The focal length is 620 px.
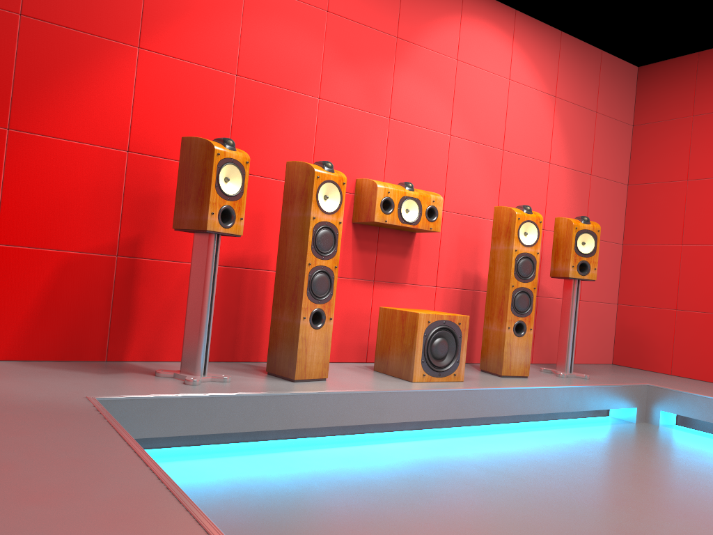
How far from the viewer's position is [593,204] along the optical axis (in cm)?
492

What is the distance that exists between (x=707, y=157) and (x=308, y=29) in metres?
3.18

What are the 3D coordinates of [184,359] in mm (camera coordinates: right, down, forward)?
(-753, 400, 2697)

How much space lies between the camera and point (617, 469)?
282 centimetres

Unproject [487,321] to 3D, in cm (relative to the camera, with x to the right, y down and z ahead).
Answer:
(82, 34, 385)

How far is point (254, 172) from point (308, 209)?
1.94ft

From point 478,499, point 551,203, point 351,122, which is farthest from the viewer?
point 551,203

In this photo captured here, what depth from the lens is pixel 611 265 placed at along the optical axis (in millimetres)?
5079

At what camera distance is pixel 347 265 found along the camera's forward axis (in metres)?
3.65

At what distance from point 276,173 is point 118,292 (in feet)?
3.40

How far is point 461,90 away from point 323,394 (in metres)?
2.40

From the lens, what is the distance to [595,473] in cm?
272

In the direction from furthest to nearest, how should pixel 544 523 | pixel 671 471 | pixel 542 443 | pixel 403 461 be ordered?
1. pixel 542 443
2. pixel 671 471
3. pixel 403 461
4. pixel 544 523

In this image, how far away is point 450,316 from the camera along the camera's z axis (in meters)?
3.29

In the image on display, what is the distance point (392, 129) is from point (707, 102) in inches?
103

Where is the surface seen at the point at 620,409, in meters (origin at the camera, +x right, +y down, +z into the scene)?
(1.74, 0.93, 4.07)

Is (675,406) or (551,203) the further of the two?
(551,203)

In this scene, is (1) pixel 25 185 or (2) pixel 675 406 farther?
(2) pixel 675 406

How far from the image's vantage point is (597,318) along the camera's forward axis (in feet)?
16.4

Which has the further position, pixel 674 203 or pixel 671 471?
pixel 674 203

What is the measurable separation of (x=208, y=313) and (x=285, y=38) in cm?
163

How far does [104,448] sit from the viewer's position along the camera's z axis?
1.60 m

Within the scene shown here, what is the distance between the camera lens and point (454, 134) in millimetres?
4076
